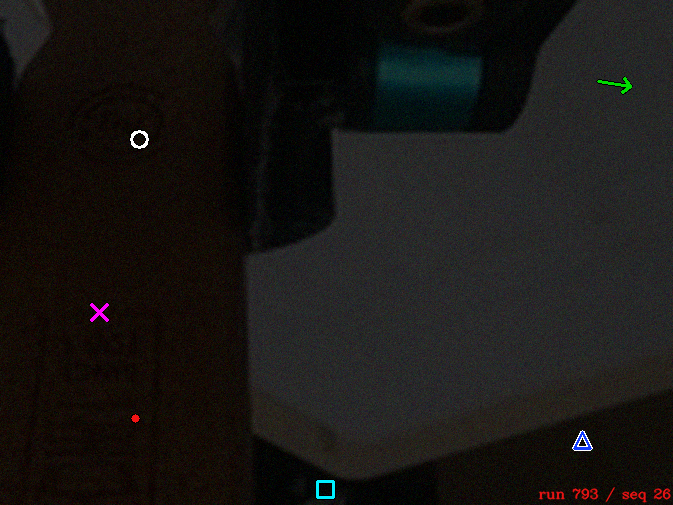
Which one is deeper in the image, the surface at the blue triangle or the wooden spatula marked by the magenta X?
That would be the surface at the blue triangle.
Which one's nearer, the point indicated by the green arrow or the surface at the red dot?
That would be the surface at the red dot.
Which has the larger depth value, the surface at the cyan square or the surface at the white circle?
The surface at the cyan square sits farther back.
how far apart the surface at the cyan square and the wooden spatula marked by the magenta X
The distance is about 234.3 cm.
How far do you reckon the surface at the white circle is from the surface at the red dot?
approx 2.7 cm
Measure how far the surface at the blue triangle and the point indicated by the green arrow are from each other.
Just about 178.7 cm.
